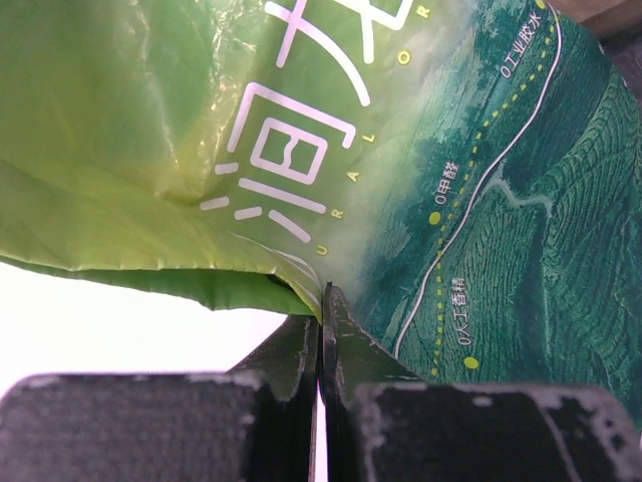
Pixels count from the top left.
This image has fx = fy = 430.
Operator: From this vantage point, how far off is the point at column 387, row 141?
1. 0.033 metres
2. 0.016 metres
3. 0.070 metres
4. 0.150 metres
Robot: 4
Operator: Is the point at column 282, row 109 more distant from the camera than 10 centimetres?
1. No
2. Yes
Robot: 2
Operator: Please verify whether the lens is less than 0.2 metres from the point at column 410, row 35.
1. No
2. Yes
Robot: 2
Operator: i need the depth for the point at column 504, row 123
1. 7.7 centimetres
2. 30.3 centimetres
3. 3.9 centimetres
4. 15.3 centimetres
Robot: 4
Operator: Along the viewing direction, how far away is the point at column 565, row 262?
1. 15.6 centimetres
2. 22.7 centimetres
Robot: 1
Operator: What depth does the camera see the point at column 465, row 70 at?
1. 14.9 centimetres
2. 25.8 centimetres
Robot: 1
